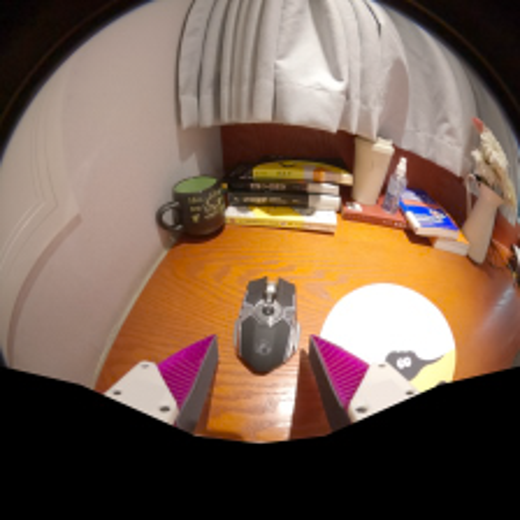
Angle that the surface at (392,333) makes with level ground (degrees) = 1 degree
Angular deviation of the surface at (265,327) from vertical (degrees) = 77 degrees
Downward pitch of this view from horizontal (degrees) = 43 degrees
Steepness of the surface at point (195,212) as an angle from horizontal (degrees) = 84 degrees
